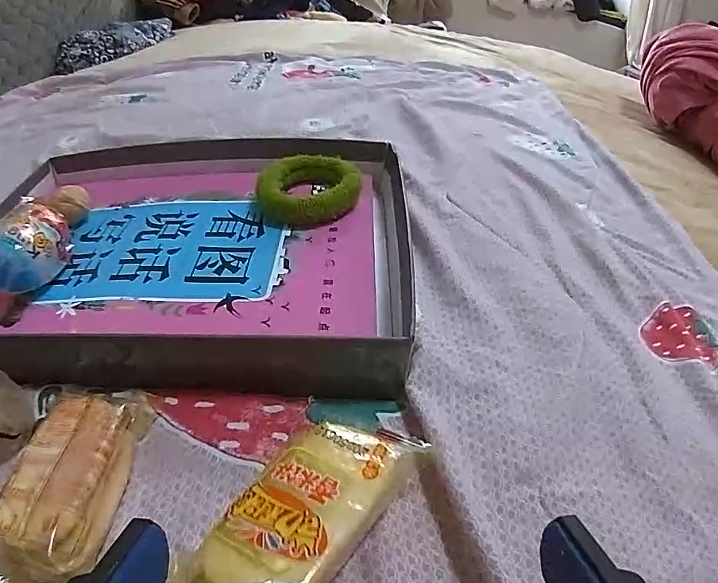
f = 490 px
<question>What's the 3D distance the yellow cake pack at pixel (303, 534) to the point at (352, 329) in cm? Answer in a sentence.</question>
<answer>The estimated distance from the point at (352, 329) to the yellow cake pack at pixel (303, 534) is 12.7 centimeters.</answer>
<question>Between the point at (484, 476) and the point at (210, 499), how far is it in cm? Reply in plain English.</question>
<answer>Straight-line distance, the point at (210, 499) to the point at (484, 476): 10.6 centimeters.</answer>
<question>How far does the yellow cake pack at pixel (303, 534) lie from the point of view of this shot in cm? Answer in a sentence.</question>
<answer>The camera sees the yellow cake pack at pixel (303, 534) at a depth of 12.8 centimeters.</answer>
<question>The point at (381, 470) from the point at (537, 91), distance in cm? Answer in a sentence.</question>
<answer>distance from the point at (381, 470) to the point at (537, 91) is roughly 71.6 centimeters</answer>
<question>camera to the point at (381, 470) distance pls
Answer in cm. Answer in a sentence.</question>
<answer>From the lens, the point at (381, 470) is about 15.0 centimeters away.</answer>
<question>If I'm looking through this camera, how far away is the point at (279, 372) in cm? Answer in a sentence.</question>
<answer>From the lens, the point at (279, 372) is about 20.8 centimeters away.</answer>
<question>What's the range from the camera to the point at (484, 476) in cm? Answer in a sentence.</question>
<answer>The camera is separated from the point at (484, 476) by 17.5 centimeters.</answer>
